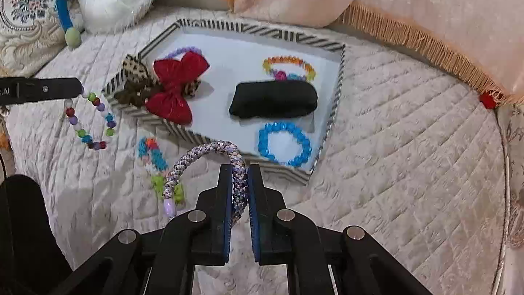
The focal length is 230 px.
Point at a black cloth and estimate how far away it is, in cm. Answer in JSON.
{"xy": [292, 98], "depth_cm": 25.4}
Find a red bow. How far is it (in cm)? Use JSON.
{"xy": [169, 104], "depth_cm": 29.1}
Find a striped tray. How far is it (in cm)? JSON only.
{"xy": [229, 68], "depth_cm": 35.4}
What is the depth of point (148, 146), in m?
0.27
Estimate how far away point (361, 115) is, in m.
0.27
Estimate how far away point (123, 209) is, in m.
0.22
